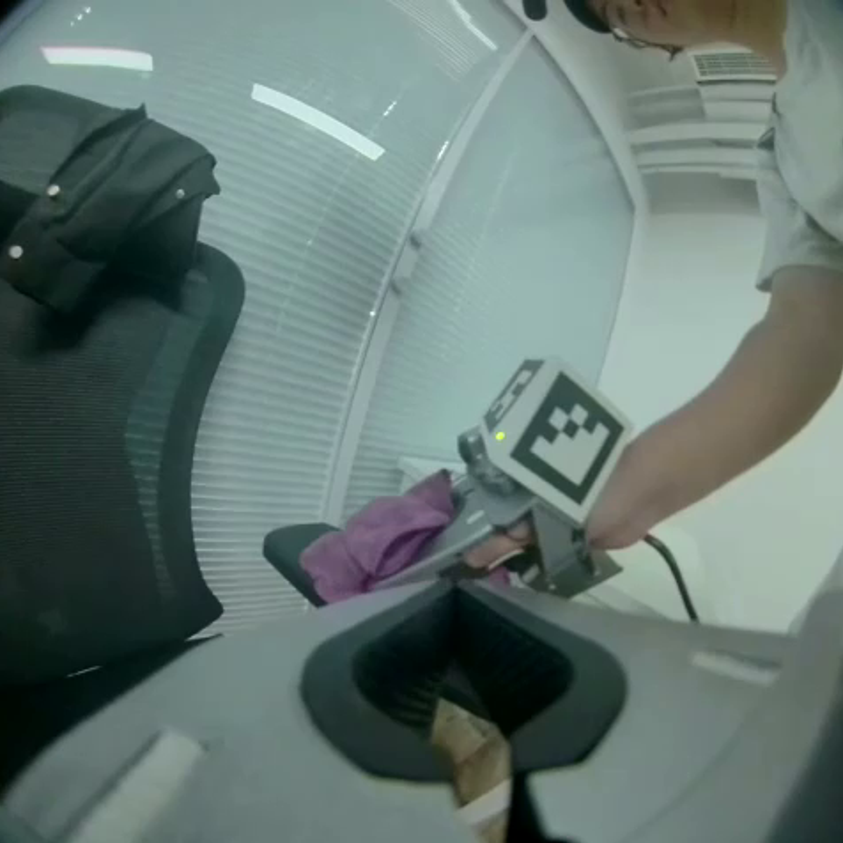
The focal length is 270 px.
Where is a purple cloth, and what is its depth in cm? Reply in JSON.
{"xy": [386, 537], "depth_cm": 15.6}
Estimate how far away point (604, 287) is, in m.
0.990
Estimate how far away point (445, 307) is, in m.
0.561
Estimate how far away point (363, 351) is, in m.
0.481
